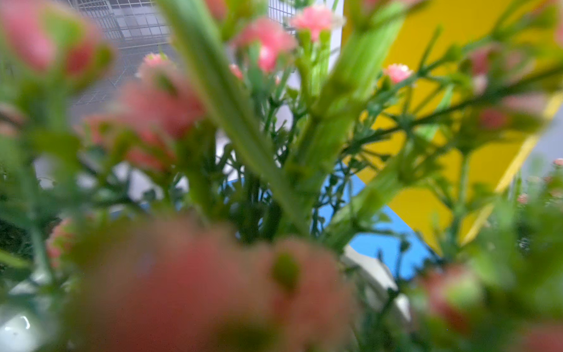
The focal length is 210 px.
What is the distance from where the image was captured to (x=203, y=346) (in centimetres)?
4.4

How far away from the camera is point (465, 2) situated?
12.7 centimetres

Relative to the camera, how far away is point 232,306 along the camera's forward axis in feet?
0.159

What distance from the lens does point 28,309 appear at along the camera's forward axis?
0.060 m

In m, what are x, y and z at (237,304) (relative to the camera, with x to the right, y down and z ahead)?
(-0.010, 0.028, 0.049)

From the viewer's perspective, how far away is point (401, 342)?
0.067 m

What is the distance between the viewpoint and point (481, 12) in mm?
122

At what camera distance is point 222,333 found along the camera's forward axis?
0.153ft

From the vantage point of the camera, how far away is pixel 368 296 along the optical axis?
0.132m

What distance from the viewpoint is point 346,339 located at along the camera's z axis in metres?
0.060
